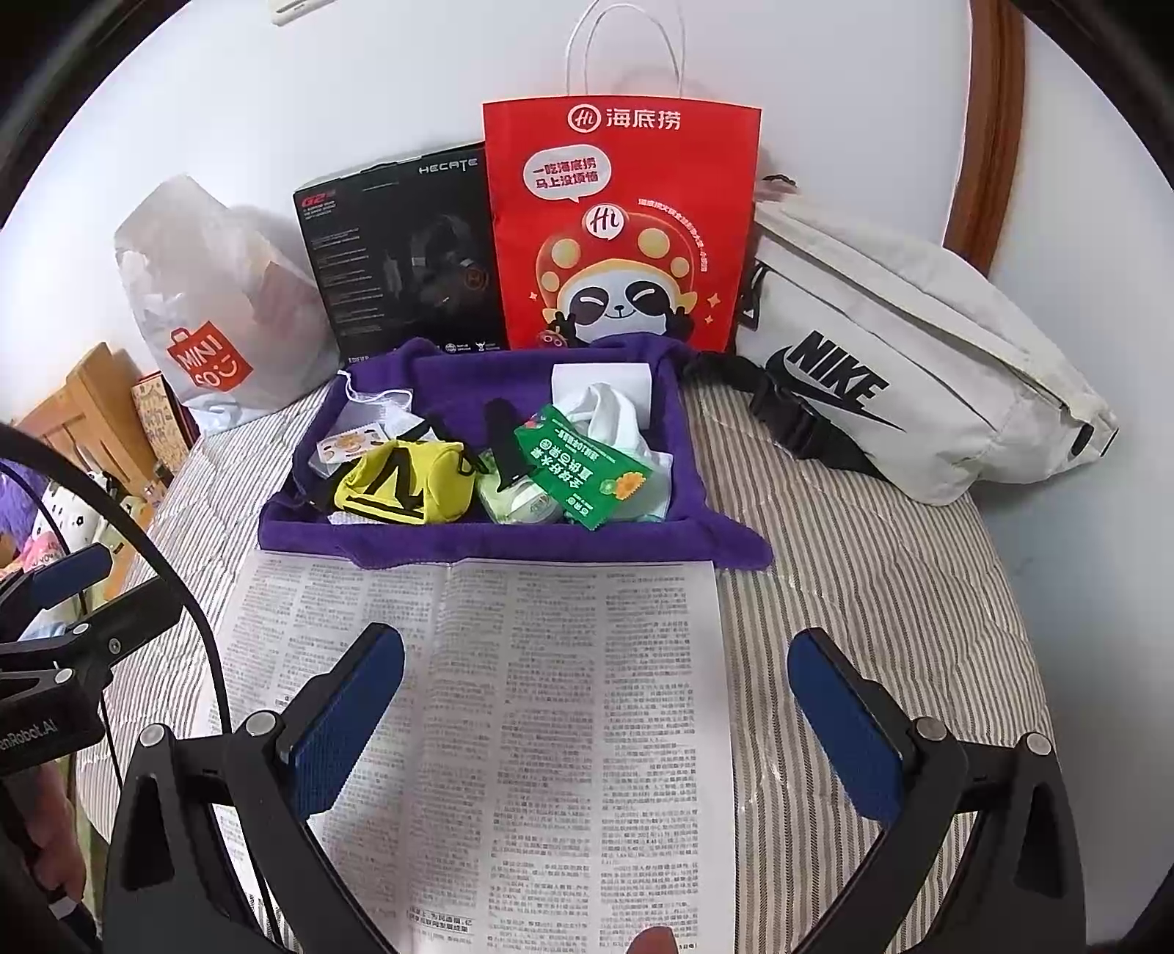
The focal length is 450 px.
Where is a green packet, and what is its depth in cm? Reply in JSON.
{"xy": [580, 472], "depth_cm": 30.6}
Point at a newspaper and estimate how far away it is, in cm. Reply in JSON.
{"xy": [540, 793], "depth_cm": 20.7}
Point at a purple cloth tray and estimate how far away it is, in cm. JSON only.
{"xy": [450, 385], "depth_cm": 41.4}
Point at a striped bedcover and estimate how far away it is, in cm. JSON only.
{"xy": [907, 584], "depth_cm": 28.5}
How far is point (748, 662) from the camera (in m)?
0.257
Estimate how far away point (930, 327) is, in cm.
25.8
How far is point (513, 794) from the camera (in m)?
0.206
